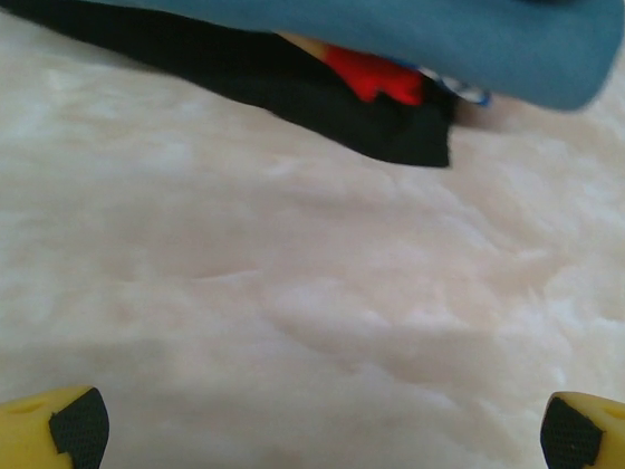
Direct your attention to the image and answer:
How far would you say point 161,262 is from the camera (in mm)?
163

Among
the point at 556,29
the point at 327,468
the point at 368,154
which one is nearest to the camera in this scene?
the point at 327,468

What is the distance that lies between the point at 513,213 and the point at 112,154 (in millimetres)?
184

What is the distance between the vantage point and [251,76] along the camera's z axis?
21.9 cm

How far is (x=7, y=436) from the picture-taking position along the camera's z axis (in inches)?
2.76

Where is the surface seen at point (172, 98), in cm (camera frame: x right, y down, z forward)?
(-7.0, -6.8, 22.4)

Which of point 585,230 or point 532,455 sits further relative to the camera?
point 585,230

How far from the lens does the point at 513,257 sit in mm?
187

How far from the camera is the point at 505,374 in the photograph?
15.2 cm

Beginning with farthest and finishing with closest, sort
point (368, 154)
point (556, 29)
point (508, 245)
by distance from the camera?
point (368, 154), point (508, 245), point (556, 29)

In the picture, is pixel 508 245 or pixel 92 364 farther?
pixel 508 245

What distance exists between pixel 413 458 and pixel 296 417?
0.04m

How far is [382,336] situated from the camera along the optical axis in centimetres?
15.5

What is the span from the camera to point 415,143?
0.681ft

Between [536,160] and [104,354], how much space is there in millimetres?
222

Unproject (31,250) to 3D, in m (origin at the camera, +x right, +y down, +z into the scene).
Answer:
(-0.102, 0.006, 0.159)

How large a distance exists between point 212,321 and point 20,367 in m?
0.06

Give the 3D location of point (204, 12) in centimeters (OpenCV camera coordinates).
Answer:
(-3.9, -8.0, 16.1)

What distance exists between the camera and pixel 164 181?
0.19 m

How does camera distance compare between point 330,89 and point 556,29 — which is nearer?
point 556,29

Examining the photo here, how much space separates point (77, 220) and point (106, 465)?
0.09 meters

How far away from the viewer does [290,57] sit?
21.0cm

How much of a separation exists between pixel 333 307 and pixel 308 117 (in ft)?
0.33
